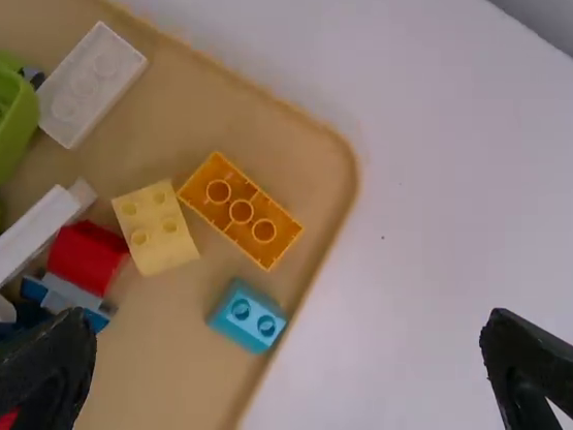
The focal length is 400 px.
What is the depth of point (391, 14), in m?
0.257
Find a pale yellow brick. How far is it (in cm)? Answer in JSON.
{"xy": [156, 227], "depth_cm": 21.3}
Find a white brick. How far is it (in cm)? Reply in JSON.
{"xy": [91, 86], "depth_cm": 21.8}
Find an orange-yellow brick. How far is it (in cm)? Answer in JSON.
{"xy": [241, 212], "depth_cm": 22.0}
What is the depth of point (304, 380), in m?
0.246
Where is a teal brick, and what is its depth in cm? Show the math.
Position in the image: (249, 316)
Opposite edges: (221, 300), (278, 337)
Span in the image = √((278 - 221)² + (337 - 300)²) = 68 px
Real span ≈ 3.7 cm
Depth = focal length · real span / span in the image = 400 · 3.7 / 68 = 21.8 cm
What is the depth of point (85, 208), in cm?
21.7
